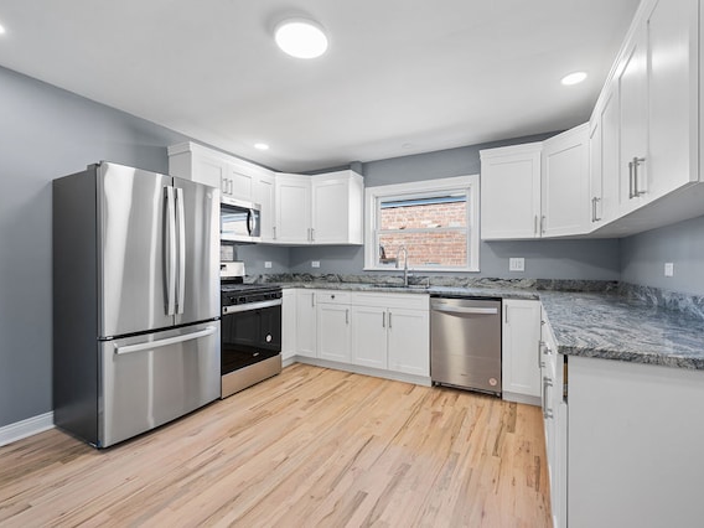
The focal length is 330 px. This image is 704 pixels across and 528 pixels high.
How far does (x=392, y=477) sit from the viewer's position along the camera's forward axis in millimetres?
1812

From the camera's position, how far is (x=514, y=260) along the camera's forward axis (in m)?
3.36

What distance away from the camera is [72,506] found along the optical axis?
1.65 meters

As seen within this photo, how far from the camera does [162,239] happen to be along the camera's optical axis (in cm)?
239

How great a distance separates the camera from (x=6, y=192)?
226cm

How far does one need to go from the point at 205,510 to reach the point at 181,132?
318 centimetres

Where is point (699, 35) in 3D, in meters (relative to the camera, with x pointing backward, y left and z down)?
(-0.88, -0.97, -0.64)

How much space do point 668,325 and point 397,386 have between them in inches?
86.1

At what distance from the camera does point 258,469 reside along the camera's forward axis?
6.29ft

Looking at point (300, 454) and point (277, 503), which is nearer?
point (277, 503)

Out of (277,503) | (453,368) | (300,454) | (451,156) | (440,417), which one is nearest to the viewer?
(277,503)

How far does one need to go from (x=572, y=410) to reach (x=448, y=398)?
1833 millimetres

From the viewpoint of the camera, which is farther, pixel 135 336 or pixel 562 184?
pixel 562 184

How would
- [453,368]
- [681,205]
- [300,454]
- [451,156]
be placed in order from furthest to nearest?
[451,156]
[453,368]
[300,454]
[681,205]

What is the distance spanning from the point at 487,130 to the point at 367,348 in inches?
97.7

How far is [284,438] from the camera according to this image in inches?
88.4

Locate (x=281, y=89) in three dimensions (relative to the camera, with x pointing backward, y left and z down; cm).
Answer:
(-248, 52, -131)

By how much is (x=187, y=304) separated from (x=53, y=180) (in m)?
1.29

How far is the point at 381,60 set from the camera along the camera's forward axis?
2.08 meters

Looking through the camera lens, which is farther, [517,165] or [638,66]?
[517,165]

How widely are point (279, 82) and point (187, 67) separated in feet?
1.95

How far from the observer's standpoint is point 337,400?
9.27 ft

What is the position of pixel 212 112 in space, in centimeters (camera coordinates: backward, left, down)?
(-287, 120, -132)
